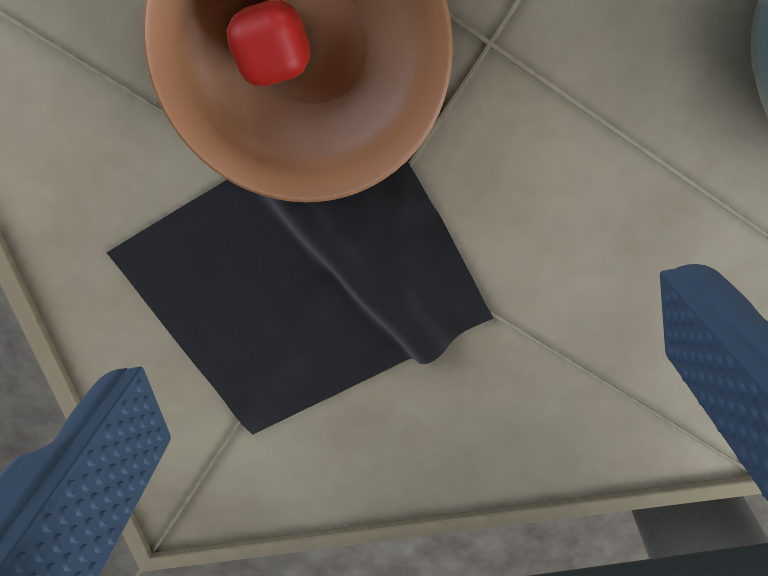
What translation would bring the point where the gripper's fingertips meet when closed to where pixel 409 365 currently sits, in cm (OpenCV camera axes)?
(1.5, 3.9, 33.9)

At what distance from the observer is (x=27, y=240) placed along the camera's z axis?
46.9 centimetres

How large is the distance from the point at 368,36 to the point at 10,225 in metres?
0.269

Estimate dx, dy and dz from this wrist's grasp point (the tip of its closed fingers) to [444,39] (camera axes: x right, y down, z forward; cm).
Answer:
(2.7, -14.1, 20.1)

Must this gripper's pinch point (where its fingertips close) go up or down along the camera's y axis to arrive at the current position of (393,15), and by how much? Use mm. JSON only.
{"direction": "up", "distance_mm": 165}

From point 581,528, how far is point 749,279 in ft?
3.765

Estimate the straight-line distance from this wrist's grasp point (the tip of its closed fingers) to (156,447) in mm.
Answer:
56

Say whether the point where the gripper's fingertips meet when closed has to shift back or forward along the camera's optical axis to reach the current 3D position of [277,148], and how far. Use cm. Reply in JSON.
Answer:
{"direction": "forward", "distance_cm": 26.2}

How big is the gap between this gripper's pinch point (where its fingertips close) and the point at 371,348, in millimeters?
335

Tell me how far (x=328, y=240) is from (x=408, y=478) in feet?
0.674

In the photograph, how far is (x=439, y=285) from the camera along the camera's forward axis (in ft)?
1.511

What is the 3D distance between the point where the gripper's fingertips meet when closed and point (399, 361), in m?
0.338

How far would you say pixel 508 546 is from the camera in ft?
4.905

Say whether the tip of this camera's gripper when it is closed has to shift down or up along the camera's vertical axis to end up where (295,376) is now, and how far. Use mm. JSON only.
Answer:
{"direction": "down", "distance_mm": 48}

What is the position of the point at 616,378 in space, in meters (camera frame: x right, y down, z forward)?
(0.161, 0.063, 0.485)

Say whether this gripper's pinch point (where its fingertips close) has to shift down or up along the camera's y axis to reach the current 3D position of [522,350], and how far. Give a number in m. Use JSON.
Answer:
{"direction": "down", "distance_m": 0.027}

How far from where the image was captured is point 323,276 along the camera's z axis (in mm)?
464

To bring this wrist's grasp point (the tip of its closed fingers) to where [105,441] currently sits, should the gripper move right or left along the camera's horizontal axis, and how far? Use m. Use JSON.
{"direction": "left", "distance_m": 0.057}

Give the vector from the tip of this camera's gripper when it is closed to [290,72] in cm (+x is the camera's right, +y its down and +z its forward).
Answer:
(-5.3, -13.0, 22.1)

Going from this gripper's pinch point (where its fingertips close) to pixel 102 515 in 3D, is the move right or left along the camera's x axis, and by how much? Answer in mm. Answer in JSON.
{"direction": "left", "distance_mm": 54}
